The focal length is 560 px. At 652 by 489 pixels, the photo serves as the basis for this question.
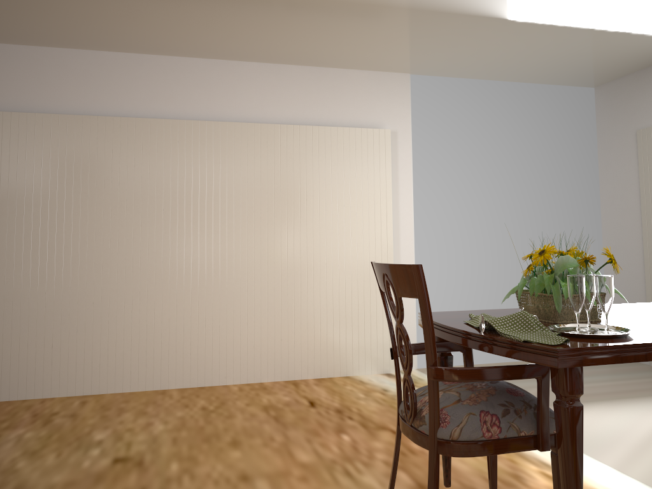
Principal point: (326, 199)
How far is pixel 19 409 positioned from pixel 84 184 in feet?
4.93

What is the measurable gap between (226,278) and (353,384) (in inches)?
47.5

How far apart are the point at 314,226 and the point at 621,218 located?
8.97 ft

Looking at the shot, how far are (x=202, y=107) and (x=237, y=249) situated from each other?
1.11m

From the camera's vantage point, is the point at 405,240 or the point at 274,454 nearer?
the point at 274,454

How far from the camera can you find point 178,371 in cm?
403

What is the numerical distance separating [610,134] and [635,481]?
3.47 m

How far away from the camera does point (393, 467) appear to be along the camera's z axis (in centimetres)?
161

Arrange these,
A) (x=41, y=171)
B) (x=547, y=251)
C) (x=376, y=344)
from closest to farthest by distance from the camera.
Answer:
(x=547, y=251) < (x=41, y=171) < (x=376, y=344)

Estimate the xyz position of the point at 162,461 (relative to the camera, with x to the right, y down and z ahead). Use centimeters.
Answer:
(-77, 123, 264)

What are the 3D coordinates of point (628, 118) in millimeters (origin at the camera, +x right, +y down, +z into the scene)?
(2612, -698, 4865)

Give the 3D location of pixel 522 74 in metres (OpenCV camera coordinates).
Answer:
(1.68, -1.07, 4.82)

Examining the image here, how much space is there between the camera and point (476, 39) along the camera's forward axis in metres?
4.00

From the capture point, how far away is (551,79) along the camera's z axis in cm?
498

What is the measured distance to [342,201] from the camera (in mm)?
4447

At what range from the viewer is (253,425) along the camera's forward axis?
3.16 meters

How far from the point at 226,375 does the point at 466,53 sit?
9.84ft

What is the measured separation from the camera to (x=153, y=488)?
2340mm

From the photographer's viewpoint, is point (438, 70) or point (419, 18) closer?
point (419, 18)

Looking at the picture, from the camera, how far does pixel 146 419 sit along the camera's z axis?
3297 millimetres

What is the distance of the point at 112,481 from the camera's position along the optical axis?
2.42 metres

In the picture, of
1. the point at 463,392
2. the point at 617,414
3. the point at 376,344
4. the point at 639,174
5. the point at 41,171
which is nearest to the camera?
the point at 463,392

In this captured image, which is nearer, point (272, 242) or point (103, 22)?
point (103, 22)
